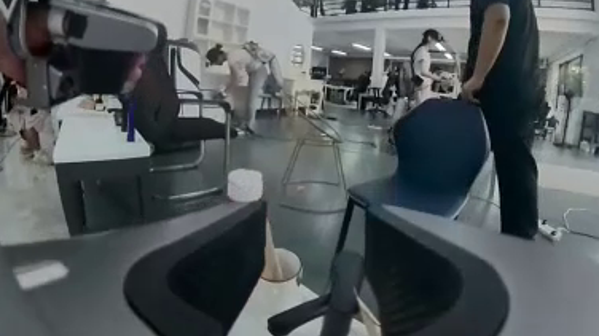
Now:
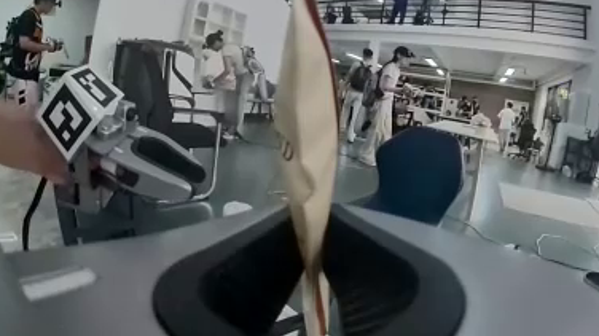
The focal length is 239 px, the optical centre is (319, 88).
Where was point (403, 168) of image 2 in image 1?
[422, 146]
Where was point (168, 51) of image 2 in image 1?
[172, 48]
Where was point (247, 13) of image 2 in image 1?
[250, 9]
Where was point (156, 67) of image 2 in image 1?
[162, 64]
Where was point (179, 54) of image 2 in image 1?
[184, 51]
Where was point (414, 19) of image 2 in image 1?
[419, 4]
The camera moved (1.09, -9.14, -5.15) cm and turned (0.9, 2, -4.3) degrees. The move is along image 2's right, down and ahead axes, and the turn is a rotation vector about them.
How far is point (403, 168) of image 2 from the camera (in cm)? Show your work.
Match in image 1: (422, 146)
Lens distortion: too large to triangulate
Depth ≈ 112.6 cm
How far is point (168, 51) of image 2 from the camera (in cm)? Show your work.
Match in image 1: (172, 48)
Lens distortion: too large to triangulate
Depth ≈ 200.4 cm
